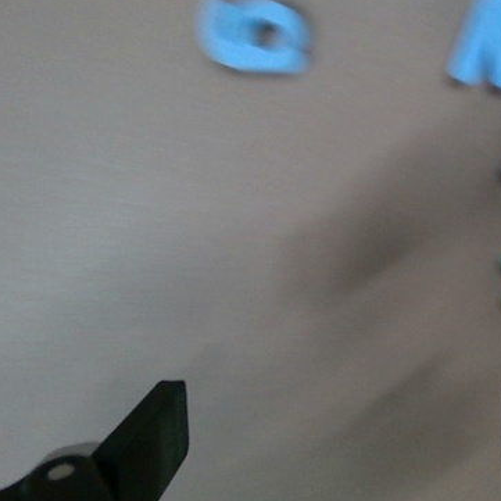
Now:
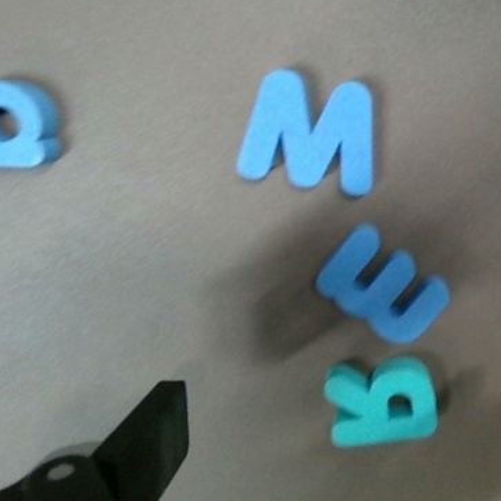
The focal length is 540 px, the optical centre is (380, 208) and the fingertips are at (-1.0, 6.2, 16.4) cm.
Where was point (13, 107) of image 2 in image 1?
[281, 22]
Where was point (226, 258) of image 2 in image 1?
[432, 147]
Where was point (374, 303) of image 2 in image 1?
out of view
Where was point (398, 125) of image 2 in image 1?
out of view
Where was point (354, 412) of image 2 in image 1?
out of view
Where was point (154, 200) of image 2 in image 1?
[378, 99]
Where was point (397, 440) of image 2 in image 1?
out of view
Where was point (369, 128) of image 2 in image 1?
out of view
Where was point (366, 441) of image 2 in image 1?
out of view
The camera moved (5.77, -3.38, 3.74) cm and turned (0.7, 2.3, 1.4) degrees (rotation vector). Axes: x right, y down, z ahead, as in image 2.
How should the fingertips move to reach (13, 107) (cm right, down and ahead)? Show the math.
Same point in image 1: (281, 22)
Lens distortion: small
Corrected for the turn = (281, 22) rotated by (-0.7, -2.3, -1.4) degrees = (254, 31)
Disparity in x = 254 - 13 = 241 px
Pixels from centre = 254 - 380 = -126 px
Depth = (focal length × move right - pixels from centre × move ahead) / disparity = (540 × 5.77 - (-126) × 3.74) / 241 = (3115.8 - (-471.24)) / 241 = 3587.04 / 241 = 14.9 cm
Right of the camera ≈ -10.3 cm
Down from the camera ≈ -2.8 cm
Offset = (right, down, depth) - fingertips = (-10.3, -2.8, 14.9) - (-1.0, 6.2, 16.4) = (-9.3, -9.0, -1.5) cm
Between the fingers? no
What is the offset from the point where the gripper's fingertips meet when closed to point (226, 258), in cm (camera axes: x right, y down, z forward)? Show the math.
Same point in image 1: (432, 147)
Lens distortion: small
Corrected for the turn = (432, 147) rotated by (-0.7, -2.3, -1.4) degrees = (409, 153)
Disparity in x = 409 - 226 = 183 px
Pixels from centre = 409 - 380 = 29 px
Depth = (focal length × move right - pixels from centre × move ahead) / disparity = (540 × 5.77 - 29 × 3.74) / 183 = (3115.8 - 108.46) / 183 = 3007.34 / 183 = 16.4 cm
Right of the camera = (x - centre x) × depth / focal length = (226 - 380) × 16.4 / 540 = -4.7 cm
Down from the camera = (y - centre y) × depth / focal length = (258 - 208) × 16.4 / 540 = 1.5 cm
Offset = (right, down, depth) - fingertips = (-4.7, 1.5, 16.4) - (-1.0, 6.2, 16.4) = (-3.7, -4.7, 0.0) cm
Between the fingers? no
